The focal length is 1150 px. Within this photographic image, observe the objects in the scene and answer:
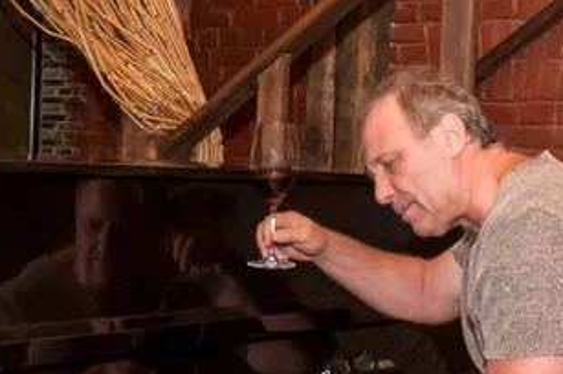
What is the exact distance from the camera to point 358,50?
14.1 ft

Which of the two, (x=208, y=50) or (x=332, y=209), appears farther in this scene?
(x=208, y=50)

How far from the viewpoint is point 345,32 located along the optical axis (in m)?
4.31

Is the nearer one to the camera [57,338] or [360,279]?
[57,338]

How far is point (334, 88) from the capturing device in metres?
4.33

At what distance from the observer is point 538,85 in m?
3.94

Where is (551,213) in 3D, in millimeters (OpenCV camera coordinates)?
(383, 37, 1613)

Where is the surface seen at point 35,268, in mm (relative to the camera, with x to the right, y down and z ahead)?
(-388, 130, 1862)

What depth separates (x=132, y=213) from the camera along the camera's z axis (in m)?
2.01

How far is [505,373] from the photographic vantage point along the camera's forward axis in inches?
62.1

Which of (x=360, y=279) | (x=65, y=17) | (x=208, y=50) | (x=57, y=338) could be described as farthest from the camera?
(x=208, y=50)

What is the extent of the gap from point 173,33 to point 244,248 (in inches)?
66.9

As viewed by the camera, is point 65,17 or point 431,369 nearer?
point 431,369

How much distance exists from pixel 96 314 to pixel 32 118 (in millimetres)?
3705

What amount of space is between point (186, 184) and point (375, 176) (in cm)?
38

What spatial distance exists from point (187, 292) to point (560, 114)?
7.11 feet

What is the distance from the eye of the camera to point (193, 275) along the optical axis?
2.08 meters

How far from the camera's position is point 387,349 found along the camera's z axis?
2355 mm

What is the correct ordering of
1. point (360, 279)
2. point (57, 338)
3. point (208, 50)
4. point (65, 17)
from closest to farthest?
point (57, 338) < point (360, 279) < point (65, 17) < point (208, 50)

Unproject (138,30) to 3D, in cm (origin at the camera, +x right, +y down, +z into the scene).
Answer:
(-45, -50, 375)

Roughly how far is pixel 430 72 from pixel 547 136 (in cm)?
211

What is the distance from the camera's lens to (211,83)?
494cm

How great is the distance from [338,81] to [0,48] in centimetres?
184
